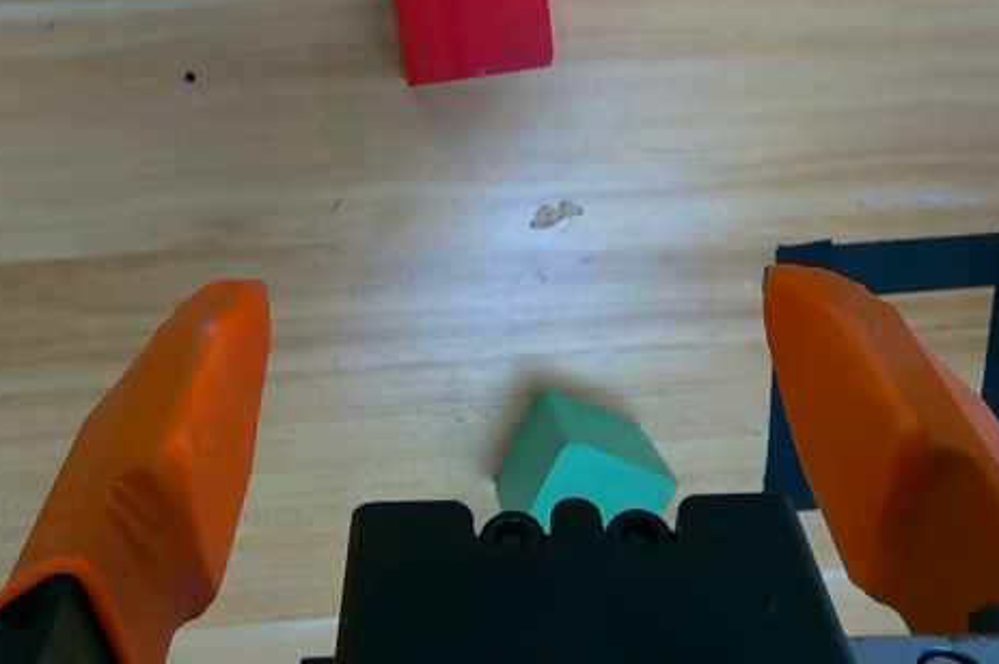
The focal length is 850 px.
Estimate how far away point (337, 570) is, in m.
0.30
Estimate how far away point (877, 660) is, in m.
0.07
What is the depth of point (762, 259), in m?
0.29
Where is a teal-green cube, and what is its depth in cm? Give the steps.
Location: (577, 449)
Edges: (517, 443), (666, 505)
Size in the image = sqrt((666 - 517)^2 + (505 - 443)^2) = 161 px
Physical size: about 5.3 cm
Distance from the camera = focal length * physical size / size in the image = 850 * 5.3 / 161 = 28.0 cm
